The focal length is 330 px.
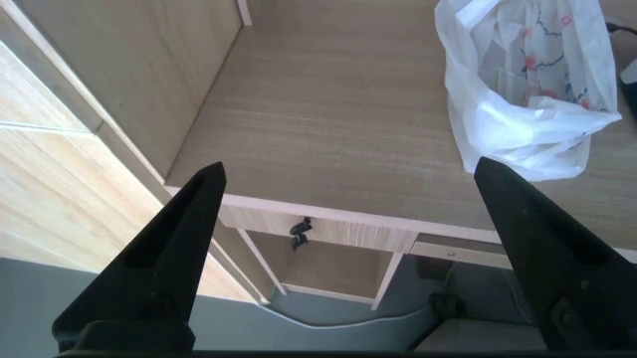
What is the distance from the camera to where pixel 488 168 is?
11.9cm

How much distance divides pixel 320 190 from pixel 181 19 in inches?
9.57

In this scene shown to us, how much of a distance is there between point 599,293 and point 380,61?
0.440m

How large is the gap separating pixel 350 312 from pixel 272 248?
0.335 m

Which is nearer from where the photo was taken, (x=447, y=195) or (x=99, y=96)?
(x=99, y=96)

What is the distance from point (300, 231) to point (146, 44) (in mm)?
249

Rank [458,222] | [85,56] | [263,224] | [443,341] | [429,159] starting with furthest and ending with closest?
1. [443,341]
2. [263,224]
3. [429,159]
4. [458,222]
5. [85,56]

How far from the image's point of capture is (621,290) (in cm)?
7.0

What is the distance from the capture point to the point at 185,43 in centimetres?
37.2

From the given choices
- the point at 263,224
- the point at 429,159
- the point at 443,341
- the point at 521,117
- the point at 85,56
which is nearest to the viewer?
the point at 85,56

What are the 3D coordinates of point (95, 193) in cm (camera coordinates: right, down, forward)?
(-26.0, 0.9, 37.9)

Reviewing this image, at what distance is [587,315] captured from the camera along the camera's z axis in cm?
7.4

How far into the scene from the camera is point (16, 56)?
21.3cm

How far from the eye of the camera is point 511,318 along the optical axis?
0.858 meters

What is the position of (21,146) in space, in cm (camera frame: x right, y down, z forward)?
(-28.5, -3.7, 31.2)

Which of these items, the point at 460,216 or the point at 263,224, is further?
the point at 263,224

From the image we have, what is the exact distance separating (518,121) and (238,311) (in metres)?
0.837

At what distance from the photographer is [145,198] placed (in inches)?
14.55

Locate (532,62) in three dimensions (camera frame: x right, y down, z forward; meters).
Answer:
(0.279, -0.160, 0.423)

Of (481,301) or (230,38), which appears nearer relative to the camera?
(230,38)

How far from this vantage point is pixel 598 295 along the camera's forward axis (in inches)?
2.79

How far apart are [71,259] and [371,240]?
26.42 inches

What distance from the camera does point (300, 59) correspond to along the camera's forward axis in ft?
1.547
